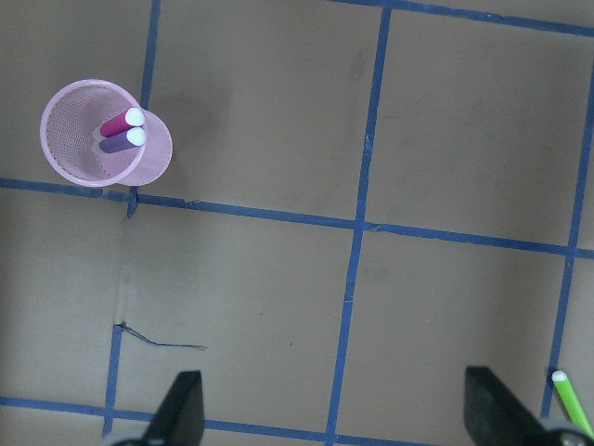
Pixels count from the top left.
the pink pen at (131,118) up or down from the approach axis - up
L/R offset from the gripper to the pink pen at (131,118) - 15.1 cm left
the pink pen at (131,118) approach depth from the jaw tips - 21.2 cm
